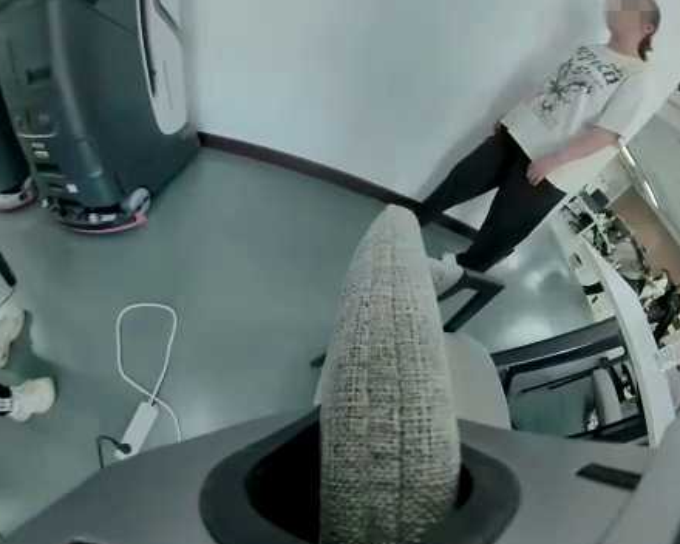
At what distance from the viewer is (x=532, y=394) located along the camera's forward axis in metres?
1.01

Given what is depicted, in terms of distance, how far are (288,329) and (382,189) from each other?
41.88 inches

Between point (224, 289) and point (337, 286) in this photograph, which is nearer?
point (224, 289)

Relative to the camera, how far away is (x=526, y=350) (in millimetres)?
647

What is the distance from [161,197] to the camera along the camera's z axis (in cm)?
100.4

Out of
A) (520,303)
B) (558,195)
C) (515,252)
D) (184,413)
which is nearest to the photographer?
(184,413)

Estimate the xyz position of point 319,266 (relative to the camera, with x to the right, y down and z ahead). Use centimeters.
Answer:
(-9.5, -2.6, 106.8)

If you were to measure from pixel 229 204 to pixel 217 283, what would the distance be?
1.496 ft

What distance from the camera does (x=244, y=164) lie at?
1316 millimetres

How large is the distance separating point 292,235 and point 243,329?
513 millimetres

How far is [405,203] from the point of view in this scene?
1.50 metres

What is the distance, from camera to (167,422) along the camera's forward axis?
553 mm

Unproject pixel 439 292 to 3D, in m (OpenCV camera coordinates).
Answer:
(0.168, 0.033, 0.374)

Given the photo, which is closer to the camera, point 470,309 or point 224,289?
point 470,309

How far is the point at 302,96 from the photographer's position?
3.519 feet

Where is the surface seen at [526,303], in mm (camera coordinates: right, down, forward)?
(1411, 213, 1474)

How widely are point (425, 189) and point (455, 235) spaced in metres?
0.44

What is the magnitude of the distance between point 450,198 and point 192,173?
1.41 m

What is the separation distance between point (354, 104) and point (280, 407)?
4.584 ft

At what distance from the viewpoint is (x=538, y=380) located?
1.07 metres

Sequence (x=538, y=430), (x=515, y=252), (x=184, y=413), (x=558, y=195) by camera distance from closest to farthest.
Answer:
(x=184, y=413)
(x=558, y=195)
(x=538, y=430)
(x=515, y=252)

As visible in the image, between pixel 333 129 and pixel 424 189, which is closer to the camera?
pixel 333 129

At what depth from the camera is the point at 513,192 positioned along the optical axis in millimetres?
853
